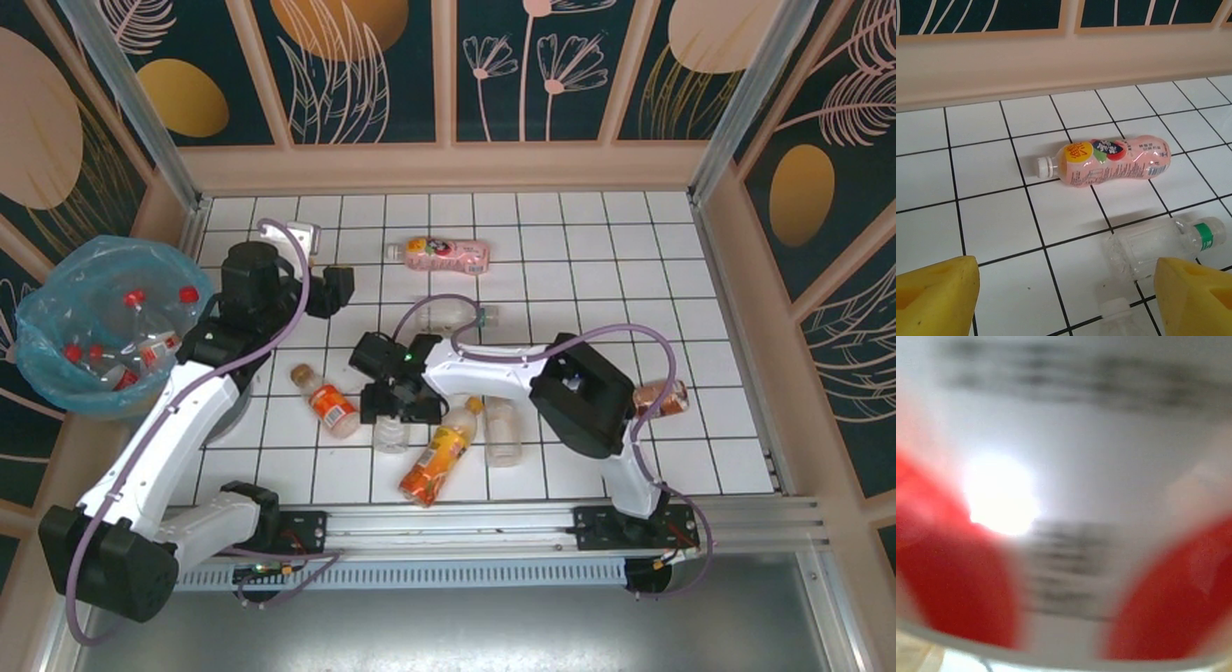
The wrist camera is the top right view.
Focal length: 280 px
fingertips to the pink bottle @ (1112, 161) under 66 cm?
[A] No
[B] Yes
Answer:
[B] Yes
